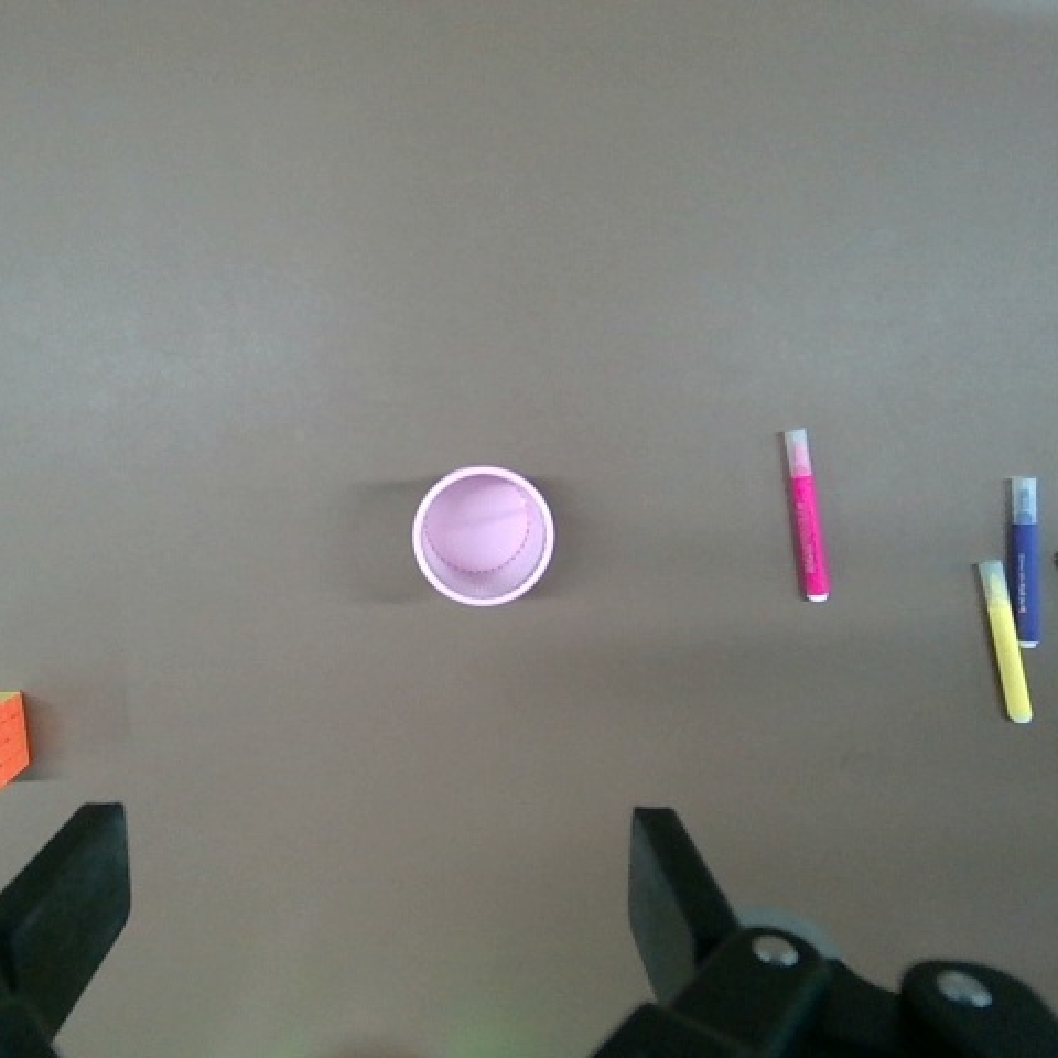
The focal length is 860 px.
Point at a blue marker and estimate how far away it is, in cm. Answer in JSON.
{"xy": [1023, 486], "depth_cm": 63.8}
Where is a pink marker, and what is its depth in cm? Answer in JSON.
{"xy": [796, 441], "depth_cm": 63.7}
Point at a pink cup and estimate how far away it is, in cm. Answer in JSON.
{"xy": [483, 527], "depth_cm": 64.3}
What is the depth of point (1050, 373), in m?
0.63
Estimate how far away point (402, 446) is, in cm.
63.9
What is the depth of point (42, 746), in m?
0.67
